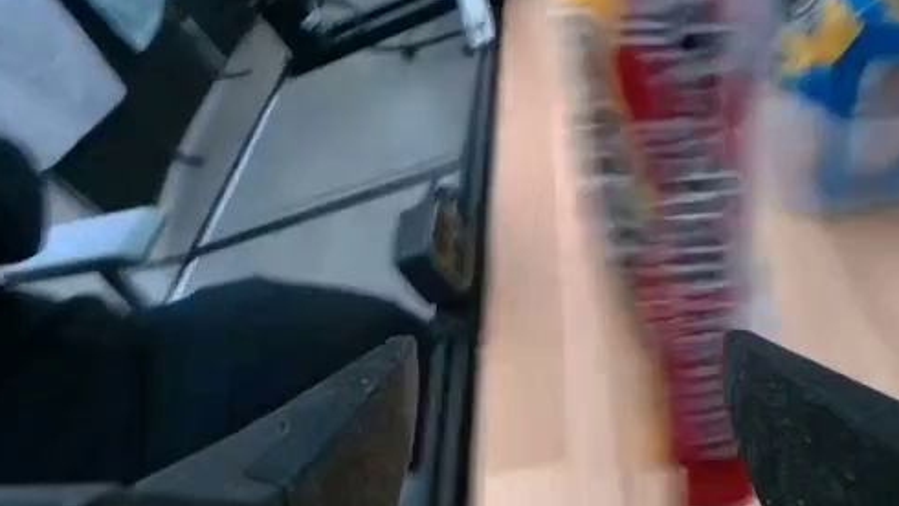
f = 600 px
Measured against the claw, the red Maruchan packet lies right.
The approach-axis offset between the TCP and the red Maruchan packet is 1.7 in.
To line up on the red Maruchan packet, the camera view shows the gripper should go up.
